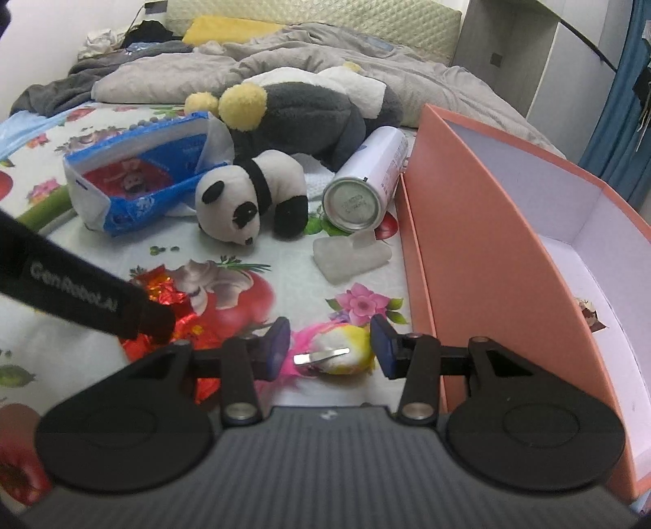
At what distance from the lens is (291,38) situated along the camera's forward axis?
0.755 m

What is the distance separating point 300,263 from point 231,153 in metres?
0.132

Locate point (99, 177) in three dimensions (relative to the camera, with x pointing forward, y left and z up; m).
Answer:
(0.186, 0.187, 0.060)

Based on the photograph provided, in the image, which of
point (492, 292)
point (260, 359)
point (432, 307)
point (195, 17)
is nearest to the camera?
point (260, 359)

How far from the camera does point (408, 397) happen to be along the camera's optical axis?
0.062 metres

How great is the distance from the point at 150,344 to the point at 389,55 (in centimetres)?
109.2

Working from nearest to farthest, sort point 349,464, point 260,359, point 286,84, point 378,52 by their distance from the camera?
point 349,464
point 260,359
point 286,84
point 378,52

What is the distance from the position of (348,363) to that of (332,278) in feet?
0.327

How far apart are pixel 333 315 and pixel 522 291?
5.28 inches

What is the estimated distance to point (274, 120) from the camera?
0.272m

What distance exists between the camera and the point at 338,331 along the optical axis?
0.149 metres

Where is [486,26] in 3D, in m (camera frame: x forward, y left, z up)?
(1.400, -1.042, 1.512)

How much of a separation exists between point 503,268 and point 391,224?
0.649 ft

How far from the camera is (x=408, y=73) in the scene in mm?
592

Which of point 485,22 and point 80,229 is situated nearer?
point 80,229

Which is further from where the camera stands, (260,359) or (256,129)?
(256,129)

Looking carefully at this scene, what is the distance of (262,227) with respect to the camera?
26.6cm

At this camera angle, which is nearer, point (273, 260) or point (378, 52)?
point (273, 260)

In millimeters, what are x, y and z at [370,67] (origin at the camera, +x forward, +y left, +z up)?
(595, -92, 421)

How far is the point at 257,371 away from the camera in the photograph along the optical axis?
0.089m

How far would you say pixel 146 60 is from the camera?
553 mm

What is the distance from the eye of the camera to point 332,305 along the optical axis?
0.705 ft

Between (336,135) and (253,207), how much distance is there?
0.164m
